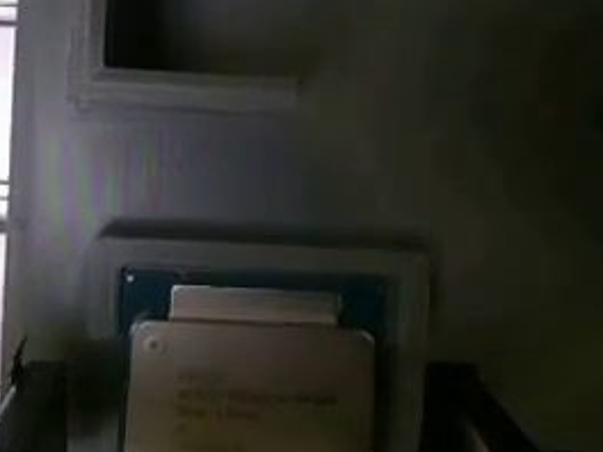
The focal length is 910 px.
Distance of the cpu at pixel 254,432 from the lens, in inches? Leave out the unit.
6.2
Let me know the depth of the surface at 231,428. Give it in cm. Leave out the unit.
15.8
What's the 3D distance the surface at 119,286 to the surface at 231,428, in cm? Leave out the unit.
3.0
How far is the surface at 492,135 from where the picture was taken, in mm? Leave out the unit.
171
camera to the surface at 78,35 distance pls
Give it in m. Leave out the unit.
0.124
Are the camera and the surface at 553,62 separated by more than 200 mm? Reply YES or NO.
NO
